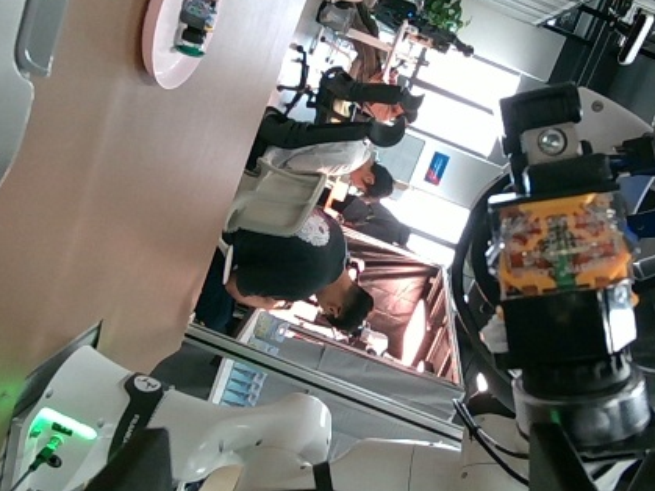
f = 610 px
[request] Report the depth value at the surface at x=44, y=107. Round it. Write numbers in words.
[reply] Fifty-nine centimetres.
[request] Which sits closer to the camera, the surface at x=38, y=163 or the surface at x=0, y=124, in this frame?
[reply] The surface at x=0, y=124.
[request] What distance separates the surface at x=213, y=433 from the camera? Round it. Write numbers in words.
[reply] Eighty-three centimetres.
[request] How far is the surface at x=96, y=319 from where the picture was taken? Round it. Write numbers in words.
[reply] Ninety-three centimetres.
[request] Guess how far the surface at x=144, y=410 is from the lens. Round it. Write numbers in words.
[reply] Eighty-three centimetres.
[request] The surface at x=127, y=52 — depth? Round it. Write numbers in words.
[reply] Seventy centimetres.
